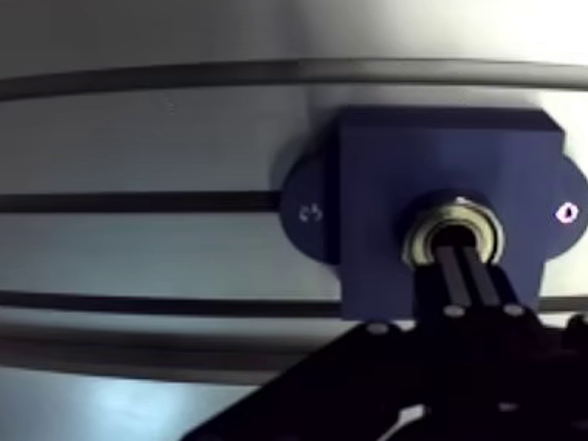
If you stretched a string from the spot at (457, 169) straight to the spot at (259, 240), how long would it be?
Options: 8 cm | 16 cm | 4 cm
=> 8 cm
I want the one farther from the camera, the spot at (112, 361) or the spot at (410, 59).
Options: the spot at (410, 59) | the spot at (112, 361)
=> the spot at (112, 361)
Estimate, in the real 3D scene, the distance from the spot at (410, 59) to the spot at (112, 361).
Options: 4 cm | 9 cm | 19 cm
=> 19 cm
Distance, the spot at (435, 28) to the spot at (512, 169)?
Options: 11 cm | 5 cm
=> 5 cm
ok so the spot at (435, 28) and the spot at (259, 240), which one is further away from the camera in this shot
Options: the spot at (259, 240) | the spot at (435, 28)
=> the spot at (259, 240)
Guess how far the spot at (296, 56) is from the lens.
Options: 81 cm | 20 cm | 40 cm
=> 20 cm
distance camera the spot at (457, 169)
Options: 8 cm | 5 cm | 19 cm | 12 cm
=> 19 cm
